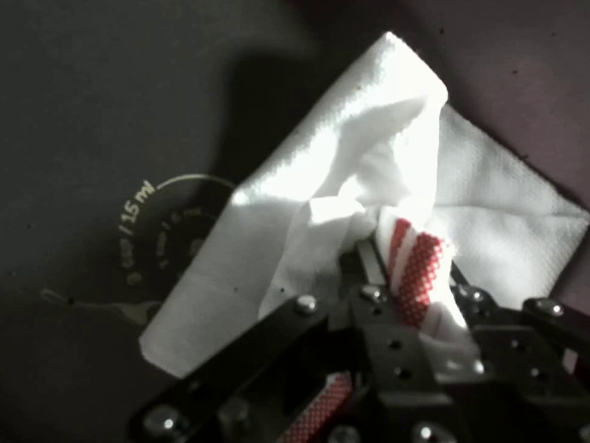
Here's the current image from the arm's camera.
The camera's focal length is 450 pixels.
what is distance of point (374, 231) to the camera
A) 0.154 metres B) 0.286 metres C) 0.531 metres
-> A
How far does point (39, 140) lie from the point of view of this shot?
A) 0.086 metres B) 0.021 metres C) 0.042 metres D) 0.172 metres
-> D
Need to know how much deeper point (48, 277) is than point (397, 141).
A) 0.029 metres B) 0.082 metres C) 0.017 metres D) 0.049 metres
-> A
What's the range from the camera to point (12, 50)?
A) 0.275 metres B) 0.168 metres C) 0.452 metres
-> B
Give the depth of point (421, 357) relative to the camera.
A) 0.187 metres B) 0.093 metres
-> B
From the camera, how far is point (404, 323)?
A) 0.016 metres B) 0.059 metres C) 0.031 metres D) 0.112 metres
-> D
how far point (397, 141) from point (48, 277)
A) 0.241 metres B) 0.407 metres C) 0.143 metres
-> C
